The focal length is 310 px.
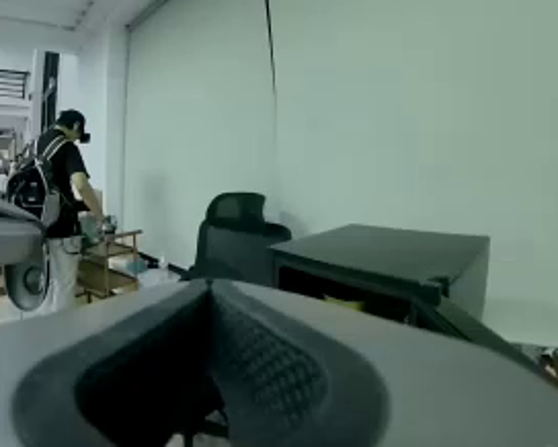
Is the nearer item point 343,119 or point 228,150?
point 343,119

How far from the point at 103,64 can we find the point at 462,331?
322.7 centimetres

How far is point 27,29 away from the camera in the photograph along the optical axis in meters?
2.403

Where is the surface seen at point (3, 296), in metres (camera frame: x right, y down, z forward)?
(-2.567, 0.899, 2.353)

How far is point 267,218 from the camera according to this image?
5.251ft

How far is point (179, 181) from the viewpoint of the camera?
207.5cm

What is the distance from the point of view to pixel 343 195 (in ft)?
4.310

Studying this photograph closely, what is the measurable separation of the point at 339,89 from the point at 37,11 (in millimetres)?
3468

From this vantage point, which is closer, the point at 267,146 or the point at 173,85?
the point at 267,146

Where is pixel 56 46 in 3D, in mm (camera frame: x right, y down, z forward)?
(-2757, -2095, 2749)

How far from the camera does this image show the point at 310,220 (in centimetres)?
143.8

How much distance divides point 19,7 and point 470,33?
393.5 centimetres

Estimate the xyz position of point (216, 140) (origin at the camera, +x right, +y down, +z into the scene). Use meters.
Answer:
(-0.365, -0.485, 1.762)

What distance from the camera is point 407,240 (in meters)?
0.747

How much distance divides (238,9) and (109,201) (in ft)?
6.898

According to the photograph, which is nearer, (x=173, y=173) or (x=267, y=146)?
(x=267, y=146)

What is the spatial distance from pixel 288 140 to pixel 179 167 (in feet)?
3.125

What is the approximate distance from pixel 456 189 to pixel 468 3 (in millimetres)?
638

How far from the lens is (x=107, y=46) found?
2.302m

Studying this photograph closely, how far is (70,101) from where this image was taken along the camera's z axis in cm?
320.1

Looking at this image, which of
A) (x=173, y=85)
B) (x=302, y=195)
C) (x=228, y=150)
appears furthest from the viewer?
(x=173, y=85)

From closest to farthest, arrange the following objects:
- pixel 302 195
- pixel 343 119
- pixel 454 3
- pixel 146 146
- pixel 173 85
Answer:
1. pixel 454 3
2. pixel 343 119
3. pixel 302 195
4. pixel 173 85
5. pixel 146 146

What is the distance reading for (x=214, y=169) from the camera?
5.954ft
